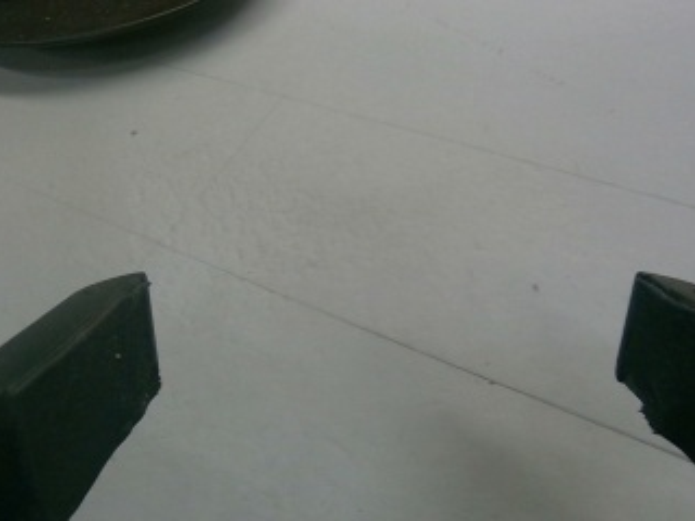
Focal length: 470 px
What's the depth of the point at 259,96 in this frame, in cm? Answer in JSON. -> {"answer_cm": 21.9}
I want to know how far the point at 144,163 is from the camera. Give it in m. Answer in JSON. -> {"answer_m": 0.198}
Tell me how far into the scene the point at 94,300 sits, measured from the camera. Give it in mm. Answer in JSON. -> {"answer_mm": 75}
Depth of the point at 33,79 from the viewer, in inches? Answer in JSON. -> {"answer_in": 9.3}
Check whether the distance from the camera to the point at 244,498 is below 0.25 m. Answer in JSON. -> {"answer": true}
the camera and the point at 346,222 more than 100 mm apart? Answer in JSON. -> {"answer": true}
